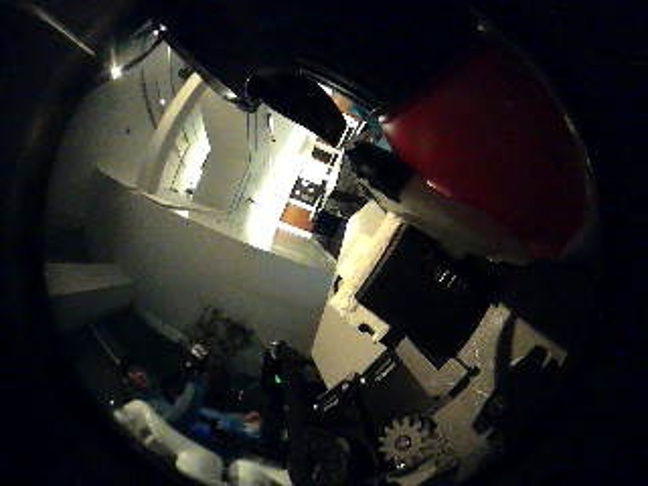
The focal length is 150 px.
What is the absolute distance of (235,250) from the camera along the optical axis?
1.623 m

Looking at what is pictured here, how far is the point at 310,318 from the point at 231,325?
1.050 meters

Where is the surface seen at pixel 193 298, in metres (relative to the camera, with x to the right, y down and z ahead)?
(-1.671, 0.763, 1.513)

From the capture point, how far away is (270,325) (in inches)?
69.24

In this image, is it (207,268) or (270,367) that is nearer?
(270,367)

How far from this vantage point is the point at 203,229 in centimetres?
151.7

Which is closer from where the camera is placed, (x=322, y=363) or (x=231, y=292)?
(x=322, y=363)

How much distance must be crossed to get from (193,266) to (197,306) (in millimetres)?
550

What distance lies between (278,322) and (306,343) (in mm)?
525

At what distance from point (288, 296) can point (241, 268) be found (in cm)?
65.7

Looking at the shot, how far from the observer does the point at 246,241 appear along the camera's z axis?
1.672 metres

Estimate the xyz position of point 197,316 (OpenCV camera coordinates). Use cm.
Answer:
(-167.0, 103.1, 152.2)

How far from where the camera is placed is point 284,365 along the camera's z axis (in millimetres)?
716

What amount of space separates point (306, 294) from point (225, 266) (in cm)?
104.3

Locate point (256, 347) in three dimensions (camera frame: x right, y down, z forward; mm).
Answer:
(-911, 1475, 1712)

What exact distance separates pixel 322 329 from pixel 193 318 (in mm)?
1982

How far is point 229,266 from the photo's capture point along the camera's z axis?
1.614 m

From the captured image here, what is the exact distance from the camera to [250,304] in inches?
66.54

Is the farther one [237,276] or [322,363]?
[237,276]

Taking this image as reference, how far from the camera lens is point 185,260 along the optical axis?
147.6 centimetres

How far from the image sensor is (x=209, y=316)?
5.085 ft
